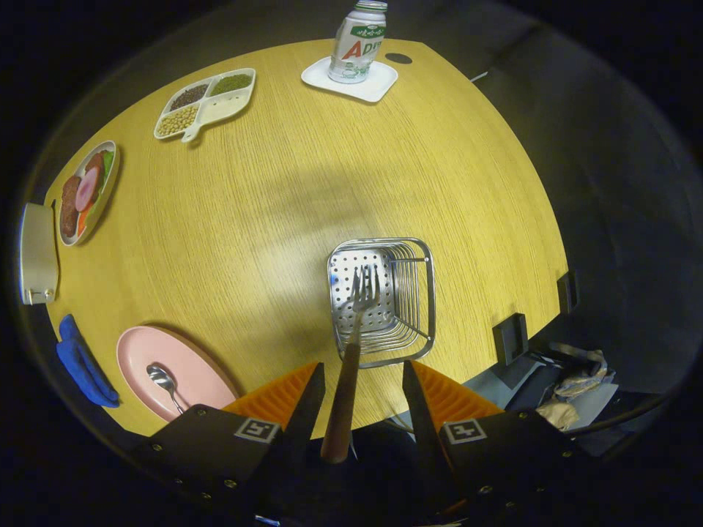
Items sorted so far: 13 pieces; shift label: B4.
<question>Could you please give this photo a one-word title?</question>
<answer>Tabletop</answer>
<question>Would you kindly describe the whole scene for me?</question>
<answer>A wide-angle view looks down on a light wooden table from above a gripper with orange pads. A metal basket holding a fork stands in front of the gripper, with a pink plate and spoon, a blue cloth, and dishes of food to the left. A white bottle with green and red lettering stands on a small white tray at the far side.</answer>
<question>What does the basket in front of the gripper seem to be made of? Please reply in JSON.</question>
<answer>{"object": "basket", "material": "metal"}</answer>
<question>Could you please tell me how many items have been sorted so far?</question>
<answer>So far, 13 pieces have been sorted.</answer>
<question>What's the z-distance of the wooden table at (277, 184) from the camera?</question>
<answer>about 25.0 cm</answer>
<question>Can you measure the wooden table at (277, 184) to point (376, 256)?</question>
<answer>about 15.0 cm</answer>
